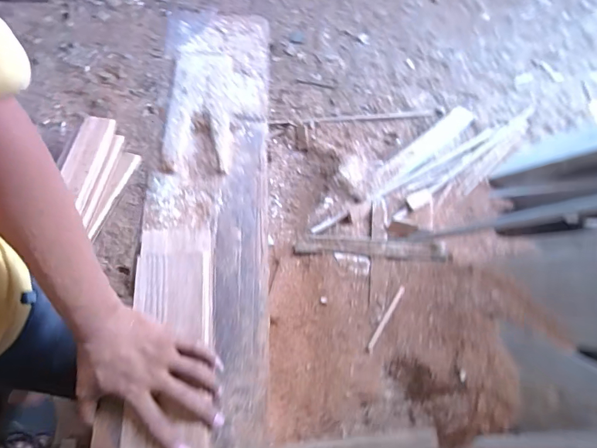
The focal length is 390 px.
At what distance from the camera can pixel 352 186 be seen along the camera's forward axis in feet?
4.152

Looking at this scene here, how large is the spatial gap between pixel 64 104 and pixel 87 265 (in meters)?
1.381

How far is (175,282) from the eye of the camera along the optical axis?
1.753 ft

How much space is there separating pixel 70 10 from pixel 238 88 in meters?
1.447

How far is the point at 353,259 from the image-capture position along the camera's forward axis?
3.590ft

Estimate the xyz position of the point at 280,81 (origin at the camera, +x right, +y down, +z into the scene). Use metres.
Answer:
(-0.075, -0.577, 1.589)

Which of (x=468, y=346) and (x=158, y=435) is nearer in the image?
(x=158, y=435)

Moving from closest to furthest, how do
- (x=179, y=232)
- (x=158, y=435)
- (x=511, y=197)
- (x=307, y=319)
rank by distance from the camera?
1. (x=158, y=435)
2. (x=179, y=232)
3. (x=307, y=319)
4. (x=511, y=197)

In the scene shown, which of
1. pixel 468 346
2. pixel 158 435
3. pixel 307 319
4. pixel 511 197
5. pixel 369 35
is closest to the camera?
pixel 158 435

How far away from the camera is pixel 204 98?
701 mm

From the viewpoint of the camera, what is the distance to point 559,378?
75.8cm

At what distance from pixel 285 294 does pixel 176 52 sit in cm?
65.3

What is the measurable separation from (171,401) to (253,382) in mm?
110

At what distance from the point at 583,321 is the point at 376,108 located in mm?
1055

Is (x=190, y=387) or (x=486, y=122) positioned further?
(x=486, y=122)

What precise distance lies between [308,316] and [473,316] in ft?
1.308

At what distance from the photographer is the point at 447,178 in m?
1.309

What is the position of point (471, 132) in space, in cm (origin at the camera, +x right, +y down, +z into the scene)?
(65.2, -34.6, 148.0)

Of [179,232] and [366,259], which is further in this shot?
[366,259]

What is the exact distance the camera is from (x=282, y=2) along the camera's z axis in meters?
1.795

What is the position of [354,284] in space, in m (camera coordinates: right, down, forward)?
(0.151, 0.163, 1.056)

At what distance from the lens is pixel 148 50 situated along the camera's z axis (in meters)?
1.644

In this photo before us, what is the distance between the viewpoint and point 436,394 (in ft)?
2.923
